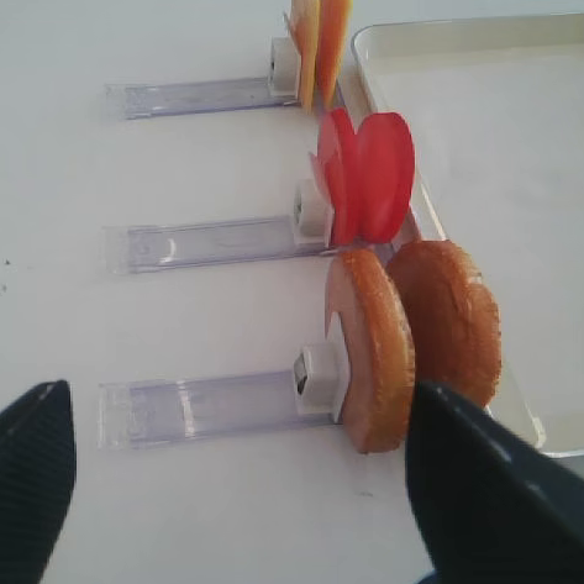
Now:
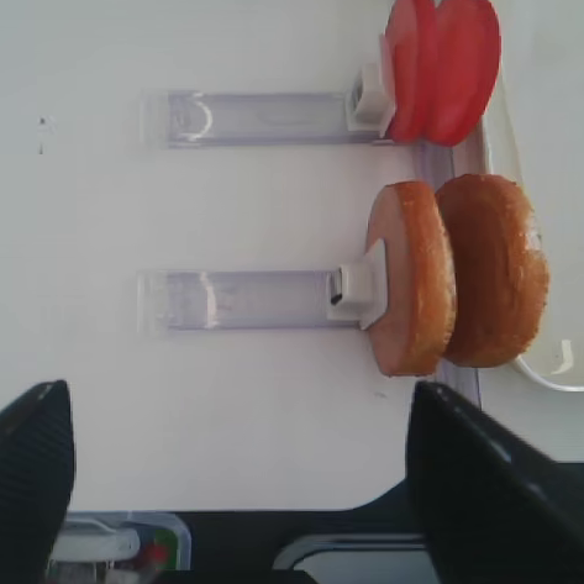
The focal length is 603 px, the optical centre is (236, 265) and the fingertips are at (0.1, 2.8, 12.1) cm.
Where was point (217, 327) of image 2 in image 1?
[186, 437]
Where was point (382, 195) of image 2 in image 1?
[330, 272]
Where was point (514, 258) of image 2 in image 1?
[459, 293]
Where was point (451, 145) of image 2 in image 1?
[389, 238]
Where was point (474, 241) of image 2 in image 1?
[420, 294]
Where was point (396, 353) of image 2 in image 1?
[366, 412]
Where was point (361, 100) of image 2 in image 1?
[302, 211]
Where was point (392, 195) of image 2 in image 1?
[336, 262]
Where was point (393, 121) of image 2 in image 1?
[333, 224]
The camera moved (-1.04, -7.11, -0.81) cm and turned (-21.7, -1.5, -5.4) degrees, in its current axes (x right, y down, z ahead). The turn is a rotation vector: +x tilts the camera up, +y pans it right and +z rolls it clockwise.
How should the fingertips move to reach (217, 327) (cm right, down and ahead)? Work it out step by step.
Match in image 1: (186, 437)
Lens distortion: small
With the camera's turn undone = (186, 437) rotated by (21.7, 1.5, 5.4) degrees = (199, 200)
Parallax in y = 200 - 327 = -127 px
Pixels from centre = 200 - 265 = -65 px
Depth = (focal length * move down - pixels from centre * move ahead) / parallax = (603 * (-7.11) - (-65) * (-0.81)) / (-127) = (-4287.33 - 52.65) / (-127) = -4339.98 / (-127) = 34.2 cm
Right of the camera = (x - centre x) * depth / focal length = (217 - 236) * 34.2 / 603 = -1.1 cm
Down from the camera = (y - centre y) * depth / focal length = (327 - 265) * 34.2 / 603 = 3.5 cm
From the fingertips = (right, down, depth) - fingertips = (-1.1, 3.5, 34.2) - (0.1, 2.8, 12.1) = (-1.2, 0.7, 22.1) cm
Would closing now pinch that exact spot? no
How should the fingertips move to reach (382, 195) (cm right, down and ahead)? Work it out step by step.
Match in image 1: (330, 272)
Lens distortion: small
With the camera's turn undone = (330, 272) rotated by (21.7, 1.5, 5.4) degrees = (364, 44)
Parallax in y = 44 - 195 = -151 px
Pixels from centre = 44 - 265 = -221 px
Depth = (focal length * move down - pixels from centre * move ahead) / parallax = (603 * (-7.11) - (-221) * (-0.81)) / (-151) = (-4287.33 - 179.01) / (-151) = -4466.34 / (-151) = 29.6 cm
Right of the camera = (x - centre x) * depth / focal length = (382 - 236) * 29.6 / 603 = 7.2 cm
Down from the camera = (y - centre y) * depth / focal length = (195 - 265) * 29.6 / 603 = -3.4 cm
From the fingertips = (right, down, depth) - fingertips = (7.2, -3.4, 29.6) - (0.1, 2.8, 12.1) = (7.1, -6.2, 17.5) cm
Would closing now pinch that exact spot? no
